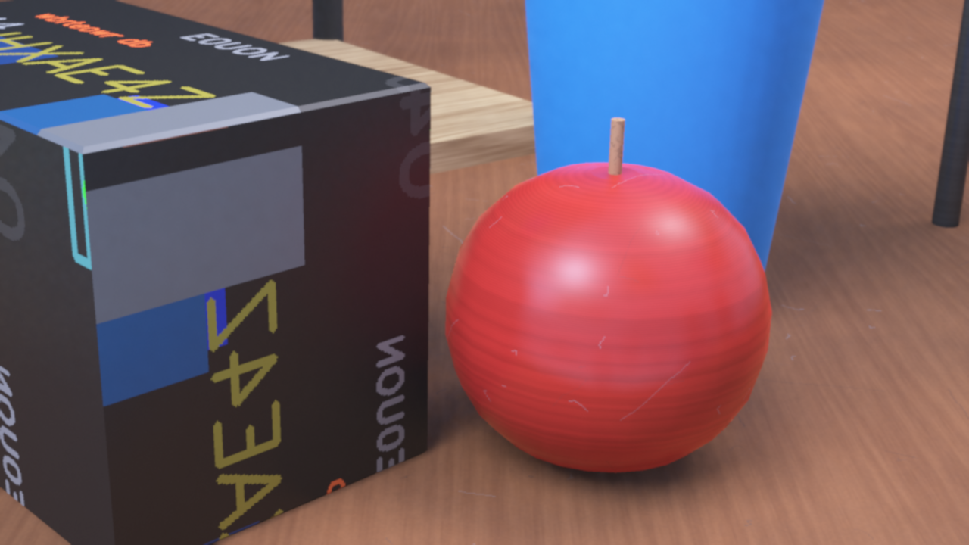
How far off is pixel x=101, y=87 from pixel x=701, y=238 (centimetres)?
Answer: 10.6 cm
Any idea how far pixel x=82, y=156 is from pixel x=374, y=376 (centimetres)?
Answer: 7.5 cm
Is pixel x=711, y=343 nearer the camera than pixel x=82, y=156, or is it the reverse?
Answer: pixel x=82, y=156
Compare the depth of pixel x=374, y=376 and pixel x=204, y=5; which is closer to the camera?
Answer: pixel x=374, y=376
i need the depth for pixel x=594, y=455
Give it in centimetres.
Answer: 24.3 cm
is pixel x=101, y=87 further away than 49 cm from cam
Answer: no
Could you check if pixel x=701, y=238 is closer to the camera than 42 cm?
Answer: yes
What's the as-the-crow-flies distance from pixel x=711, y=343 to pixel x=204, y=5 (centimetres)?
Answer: 54.4 cm
